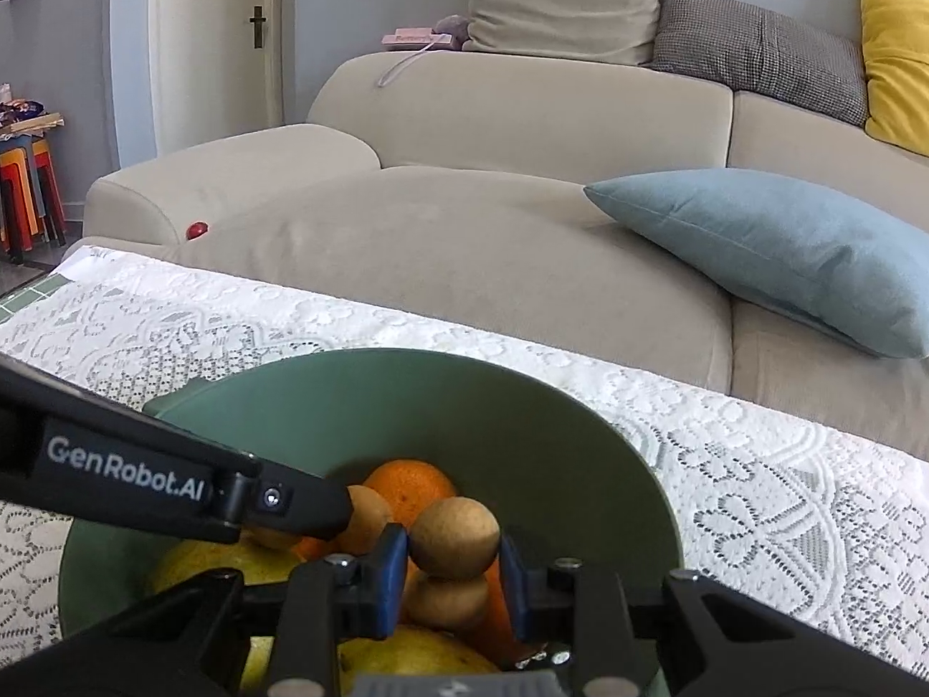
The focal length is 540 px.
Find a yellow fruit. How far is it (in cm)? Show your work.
Position in the image: (456, 530)
Edges: (452, 578), (456, 497)
Apparent span = √((456 − 452)² + (578 − 497)²) = 81 px
Physical span ≈ 2.2 cm
Depth = focal length × physical span ÷ apparent span = 540 × 2.2 ÷ 81 = 14.7 cm
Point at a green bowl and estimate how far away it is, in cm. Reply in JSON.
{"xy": [520, 447], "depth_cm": 22.5}
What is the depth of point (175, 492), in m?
0.089
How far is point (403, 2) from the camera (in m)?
1.120
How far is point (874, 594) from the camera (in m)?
0.213
